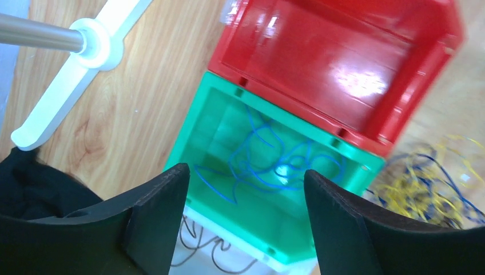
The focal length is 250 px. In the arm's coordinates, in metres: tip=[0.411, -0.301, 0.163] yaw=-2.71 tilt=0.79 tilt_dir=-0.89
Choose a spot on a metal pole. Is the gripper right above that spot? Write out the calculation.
Metal pole: pixel (22, 31)
Spot straight below the gripper: (276, 143)
Error right in the picture: about -0.206 m
Error up in the picture: about 0.100 m
Picture right, in the arm's axes = (cos(yaw), sin(yaw)) = (cos(-2.71), sin(-2.71)) = (-0.908, -0.418)
Picture up, in the arm's axes = (-sin(yaw), cos(yaw)) = (0.418, -0.908)
Move = error right * picture right + error up * picture up = -0.206 * (-0.908, -0.418) + 0.100 * (0.418, -0.908) = (0.229, -0.005) m
Goal = tip + move = (0.411, -0.301) + (0.229, -0.005) = (0.640, -0.306) m
Distance to move = sqrt(0.229^2 + (-0.005)^2) = 0.229 m
Lined up (within 0.02 m)? 0.229 >= 0.02, so no
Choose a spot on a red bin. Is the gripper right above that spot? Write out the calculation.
Red bin: pixel (342, 59)
Spot straight below the gripper: (276, 143)
Error right in the picture: about 0.067 m
Error up in the picture: about 0.090 m
Picture right, in the arm's axes = (cos(yaw), sin(yaw)) = (cos(-2.71), sin(-2.71)) = (-0.908, -0.418)
Picture up, in the arm's axes = (-sin(yaw), cos(yaw)) = (0.418, -0.908)
Move = error right * picture right + error up * picture up = 0.067 * (-0.908, -0.418) + 0.090 * (0.418, -0.908) = (-0.023, -0.110) m
Goal = tip + move = (0.411, -0.301) + (-0.023, -0.110) = (0.388, -0.411) m
Distance to move = sqrt((-0.023)^2 + (-0.110)^2) = 0.112 m
Lined up (within 0.02 m)? 0.112 >= 0.02, so no
